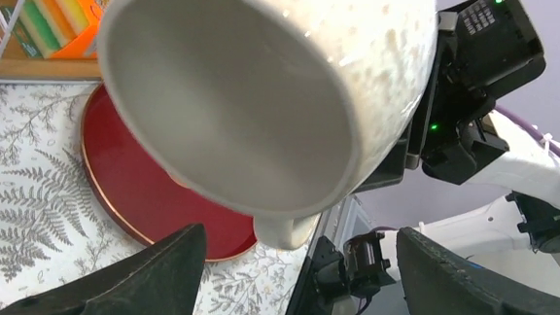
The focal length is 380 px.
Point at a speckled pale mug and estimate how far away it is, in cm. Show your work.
Pixel: (266, 71)
Edges: (113, 99), (419, 99)
Span in the image = 419 − 113 = 306 px
True span ≈ 8.7 cm
Distance = focal length × true span / span in the image = 380 × 8.7 / 306 = 10.8 cm
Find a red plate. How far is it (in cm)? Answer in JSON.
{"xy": [137, 192], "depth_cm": 47.6}
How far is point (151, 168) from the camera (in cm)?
50.8
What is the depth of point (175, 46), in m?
0.110
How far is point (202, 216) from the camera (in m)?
0.536
